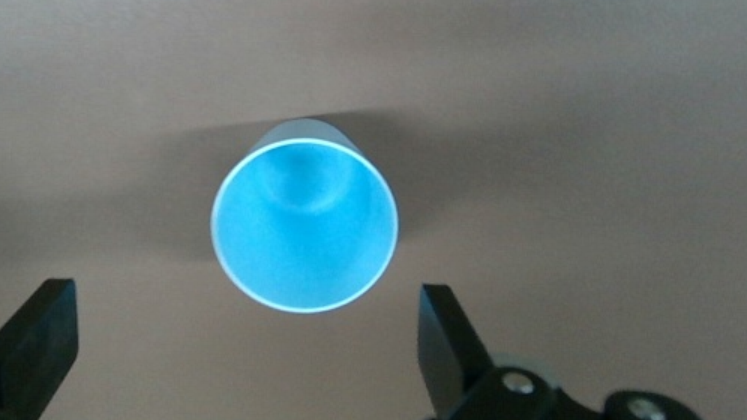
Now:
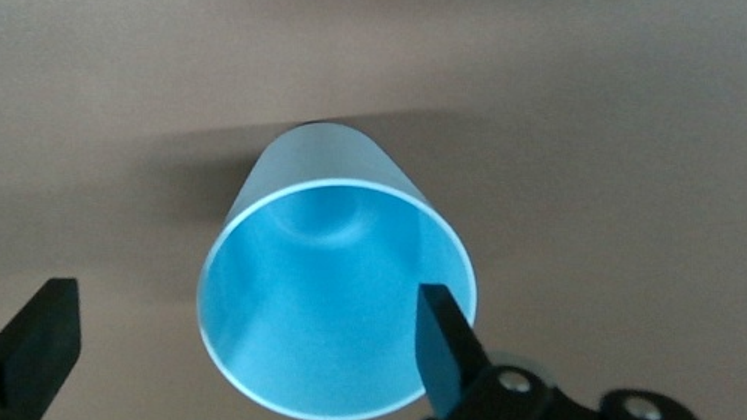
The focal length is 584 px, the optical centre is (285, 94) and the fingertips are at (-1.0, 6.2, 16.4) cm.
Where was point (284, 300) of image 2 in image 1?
[272, 241]
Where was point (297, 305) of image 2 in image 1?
[282, 241]
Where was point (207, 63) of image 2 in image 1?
[221, 76]
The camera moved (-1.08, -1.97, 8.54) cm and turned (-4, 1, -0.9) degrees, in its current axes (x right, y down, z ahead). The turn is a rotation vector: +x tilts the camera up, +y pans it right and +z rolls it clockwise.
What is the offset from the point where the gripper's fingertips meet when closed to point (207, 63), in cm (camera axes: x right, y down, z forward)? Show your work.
In image 1: (221, 76)
Lens distortion: small
With the camera's turn undone = (221, 76) rotated by (4, -1, 0.9) degrees = (211, 34)
Disparity in y = 34 - 63 = -29 px
Pixels from centre = 34 - 94 = -60 px
Depth = (focal length · move down - pixels from centre · move ahead) / disparity = (584 · (-1.97) - (-60) · 8.54) / (-29) = (-1150.48 - (-512.4)) / (-29) = -638.08 / (-29) = 22.0 cm
Right of the camera = (x - centre x) · depth / focal length = (207 - 285) · 22.0 / 584 = -2.9 cm
Down from the camera = (y - centre y) · depth / focal length = (63 - 94) · 22.0 / 584 = -1.2 cm
Offset = (right, down, depth) - fingertips = (-2.9, -1.2, 22.0) - (-1.0, 6.2, 16.4) = (-1.9, -7.4, 5.6) cm
Is that point where the fingertips would close? no
